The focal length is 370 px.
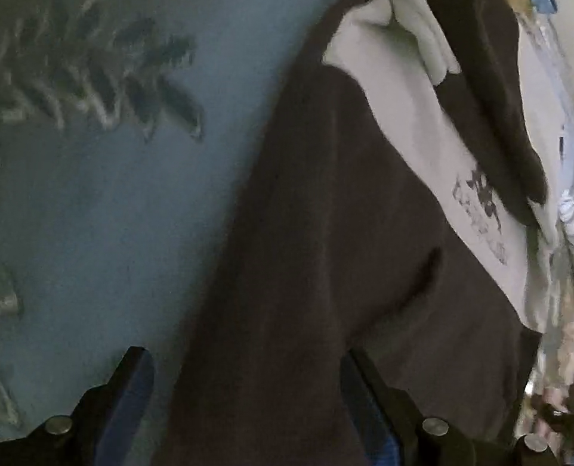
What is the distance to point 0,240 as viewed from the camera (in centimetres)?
8.4

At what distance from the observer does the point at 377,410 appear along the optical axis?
8.3 centimetres

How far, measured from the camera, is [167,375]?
11.6 cm

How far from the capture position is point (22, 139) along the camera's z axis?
0.090m

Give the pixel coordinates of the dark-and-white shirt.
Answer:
(332,290)

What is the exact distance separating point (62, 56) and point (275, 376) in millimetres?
138

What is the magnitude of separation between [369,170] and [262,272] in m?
0.080

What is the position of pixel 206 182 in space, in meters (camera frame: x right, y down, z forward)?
(-0.029, -0.019, 0.132)

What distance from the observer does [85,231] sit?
10.2 centimetres

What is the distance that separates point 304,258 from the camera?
0.134 meters

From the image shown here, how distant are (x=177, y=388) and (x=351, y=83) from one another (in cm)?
14.8

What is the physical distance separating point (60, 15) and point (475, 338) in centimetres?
31.3

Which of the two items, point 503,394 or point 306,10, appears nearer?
point 306,10

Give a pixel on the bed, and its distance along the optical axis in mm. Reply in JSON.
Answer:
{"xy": [93, 195], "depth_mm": 105}

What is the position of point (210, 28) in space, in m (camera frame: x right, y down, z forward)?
(-0.030, -0.089, 0.137)

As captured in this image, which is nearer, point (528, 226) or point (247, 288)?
point (247, 288)

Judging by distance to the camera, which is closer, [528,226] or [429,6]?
[429,6]

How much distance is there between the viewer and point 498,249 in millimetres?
296

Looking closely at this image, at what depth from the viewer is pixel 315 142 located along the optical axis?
0.468ft
